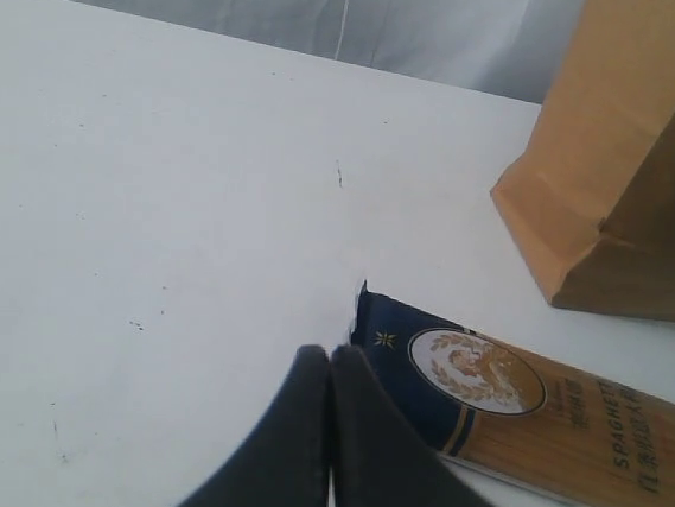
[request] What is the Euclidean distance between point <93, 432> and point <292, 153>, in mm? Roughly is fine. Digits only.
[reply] 295
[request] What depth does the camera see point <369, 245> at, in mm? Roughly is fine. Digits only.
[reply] 425
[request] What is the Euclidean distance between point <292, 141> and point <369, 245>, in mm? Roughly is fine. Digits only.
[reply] 142
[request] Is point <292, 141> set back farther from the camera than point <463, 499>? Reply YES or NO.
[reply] YES
